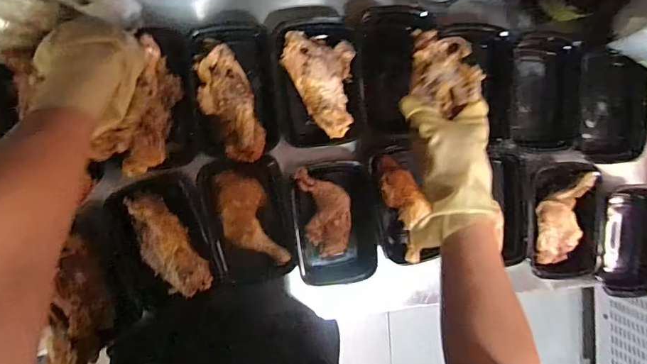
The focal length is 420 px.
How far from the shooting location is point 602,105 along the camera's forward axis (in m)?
0.859

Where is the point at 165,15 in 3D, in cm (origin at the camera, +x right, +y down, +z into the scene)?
(-27.3, -28.6, 68.0)

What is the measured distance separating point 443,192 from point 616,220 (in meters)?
0.536

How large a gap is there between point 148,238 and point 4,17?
0.373 metres

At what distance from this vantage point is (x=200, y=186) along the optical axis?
688mm

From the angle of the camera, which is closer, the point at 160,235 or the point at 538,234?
the point at 160,235

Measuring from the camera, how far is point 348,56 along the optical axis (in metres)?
0.682

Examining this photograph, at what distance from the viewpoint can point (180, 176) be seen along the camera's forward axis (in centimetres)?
68.2

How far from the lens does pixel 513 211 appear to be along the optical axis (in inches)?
32.27

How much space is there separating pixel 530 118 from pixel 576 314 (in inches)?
62.46

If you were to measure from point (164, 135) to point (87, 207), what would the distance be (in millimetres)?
165

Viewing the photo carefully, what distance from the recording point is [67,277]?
59.8 centimetres

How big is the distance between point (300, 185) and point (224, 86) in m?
0.203

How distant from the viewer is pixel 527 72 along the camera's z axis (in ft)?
2.652

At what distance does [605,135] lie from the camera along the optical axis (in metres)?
0.886

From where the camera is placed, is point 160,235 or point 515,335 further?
point 160,235

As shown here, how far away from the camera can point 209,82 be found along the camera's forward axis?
2.073 ft

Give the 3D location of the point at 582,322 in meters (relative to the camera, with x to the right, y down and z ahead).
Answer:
(1.148, 0.622, 2.036)

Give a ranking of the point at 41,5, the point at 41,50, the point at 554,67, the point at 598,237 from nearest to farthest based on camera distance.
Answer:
1. the point at 41,50
2. the point at 41,5
3. the point at 554,67
4. the point at 598,237

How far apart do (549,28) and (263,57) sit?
0.502 metres

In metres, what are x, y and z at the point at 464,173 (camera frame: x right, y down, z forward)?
(0.177, -0.012, 0.551)

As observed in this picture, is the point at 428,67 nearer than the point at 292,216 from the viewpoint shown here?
Yes

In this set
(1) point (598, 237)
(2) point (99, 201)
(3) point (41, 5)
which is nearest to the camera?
(3) point (41, 5)
